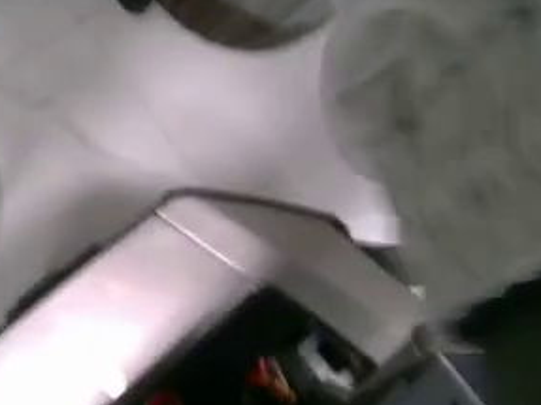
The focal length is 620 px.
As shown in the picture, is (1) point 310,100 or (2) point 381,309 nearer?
(2) point 381,309

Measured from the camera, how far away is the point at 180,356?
475 millimetres

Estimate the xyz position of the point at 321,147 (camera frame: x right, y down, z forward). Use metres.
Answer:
(0.066, -0.074, 0.859)

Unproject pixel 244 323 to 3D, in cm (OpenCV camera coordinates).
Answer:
(-2.2, 9.9, 50.6)

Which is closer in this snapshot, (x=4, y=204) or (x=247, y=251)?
(x=247, y=251)

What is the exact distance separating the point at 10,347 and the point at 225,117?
1.496 ft

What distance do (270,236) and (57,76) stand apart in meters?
0.366

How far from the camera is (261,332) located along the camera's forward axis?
51.2 cm

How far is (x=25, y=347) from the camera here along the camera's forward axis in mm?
428

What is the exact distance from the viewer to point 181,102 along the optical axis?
78.1cm

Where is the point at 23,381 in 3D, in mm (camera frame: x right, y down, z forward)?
(-178, 131, 420)

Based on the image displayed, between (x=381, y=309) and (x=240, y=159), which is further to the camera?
(x=240, y=159)

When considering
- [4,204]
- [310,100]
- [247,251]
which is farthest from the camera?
[310,100]

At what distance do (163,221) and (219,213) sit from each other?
0.159 feet

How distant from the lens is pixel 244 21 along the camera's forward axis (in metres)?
0.697

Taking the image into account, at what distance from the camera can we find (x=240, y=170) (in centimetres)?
79.7

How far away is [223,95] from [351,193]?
220 millimetres

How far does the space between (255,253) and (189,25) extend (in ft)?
1.238

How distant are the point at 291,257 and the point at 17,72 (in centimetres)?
40.9

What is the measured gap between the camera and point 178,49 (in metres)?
0.790

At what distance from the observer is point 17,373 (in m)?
0.420

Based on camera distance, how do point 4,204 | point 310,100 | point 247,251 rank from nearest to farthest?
point 247,251 → point 4,204 → point 310,100

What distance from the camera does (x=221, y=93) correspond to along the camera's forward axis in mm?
807
